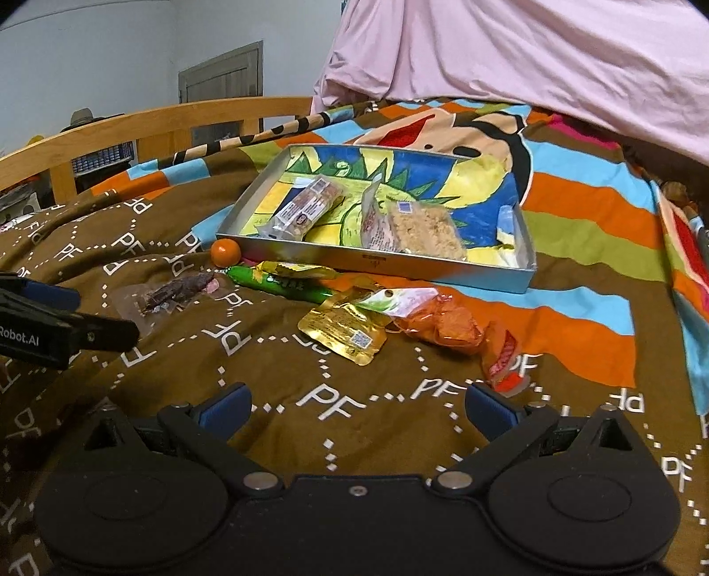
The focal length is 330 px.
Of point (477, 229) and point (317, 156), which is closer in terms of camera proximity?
point (477, 229)

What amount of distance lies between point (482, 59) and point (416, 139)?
0.356 meters

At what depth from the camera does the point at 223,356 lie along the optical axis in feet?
0.678

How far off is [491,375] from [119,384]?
243mm

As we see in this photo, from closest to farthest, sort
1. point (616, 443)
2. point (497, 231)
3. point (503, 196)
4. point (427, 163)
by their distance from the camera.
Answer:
point (616, 443), point (497, 231), point (503, 196), point (427, 163)

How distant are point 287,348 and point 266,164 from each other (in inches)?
14.41

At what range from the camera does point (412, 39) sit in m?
0.703

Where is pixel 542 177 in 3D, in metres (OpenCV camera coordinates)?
(0.284, -0.197, 0.428)

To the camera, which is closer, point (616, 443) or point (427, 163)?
point (616, 443)

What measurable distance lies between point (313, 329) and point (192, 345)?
9.0cm

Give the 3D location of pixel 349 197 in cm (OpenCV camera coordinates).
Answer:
(-1.2, -14.8, 43.8)

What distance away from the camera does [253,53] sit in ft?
3.959

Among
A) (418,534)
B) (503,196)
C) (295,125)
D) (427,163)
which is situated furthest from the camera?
(295,125)

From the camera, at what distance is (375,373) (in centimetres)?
22.1

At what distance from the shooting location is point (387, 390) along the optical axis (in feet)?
0.675

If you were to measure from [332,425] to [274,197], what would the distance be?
0.359 metres

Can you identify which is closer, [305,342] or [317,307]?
[305,342]

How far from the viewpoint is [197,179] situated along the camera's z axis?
15.93 inches

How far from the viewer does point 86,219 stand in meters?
0.276

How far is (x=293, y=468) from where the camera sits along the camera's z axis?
0.509 feet

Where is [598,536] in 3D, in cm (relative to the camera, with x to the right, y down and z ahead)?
(3.9, 3.7, 3.3)

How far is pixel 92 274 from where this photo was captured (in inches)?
9.56

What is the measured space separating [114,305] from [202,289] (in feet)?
0.287
